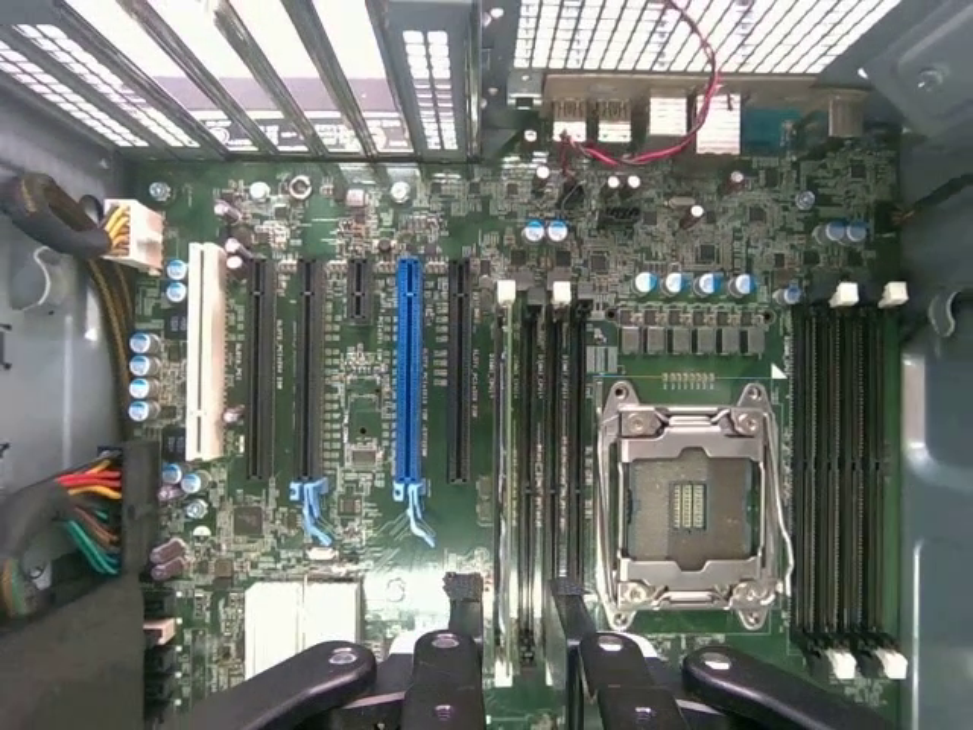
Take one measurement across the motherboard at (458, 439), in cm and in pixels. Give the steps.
Actual size ≈ 30.5 cm
Endpoints: (162, 448), (896, 426)
Size in the image = √((896 − 162)² + (448 − 426)²) = 734 px
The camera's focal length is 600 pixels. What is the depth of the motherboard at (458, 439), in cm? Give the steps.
Distance from the camera = focal length × actual size ÷ size in the image = 600 × 30.5 ÷ 734 = 24.9 cm
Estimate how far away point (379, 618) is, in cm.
24.7
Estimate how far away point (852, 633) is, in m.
0.245
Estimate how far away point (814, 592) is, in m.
0.249
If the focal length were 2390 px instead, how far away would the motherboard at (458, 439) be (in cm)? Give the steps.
Distance from the camera = focal length × actual size ÷ size in the image = 2390 × 30.5 ÷ 734 = 99.3 cm
